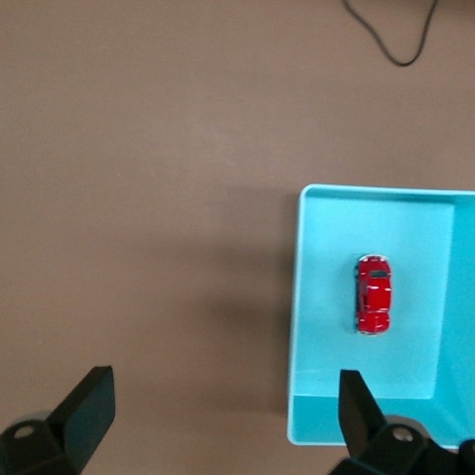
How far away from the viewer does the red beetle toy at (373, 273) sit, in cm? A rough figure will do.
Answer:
52 cm
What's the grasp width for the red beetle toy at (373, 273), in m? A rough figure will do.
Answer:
0.04 m
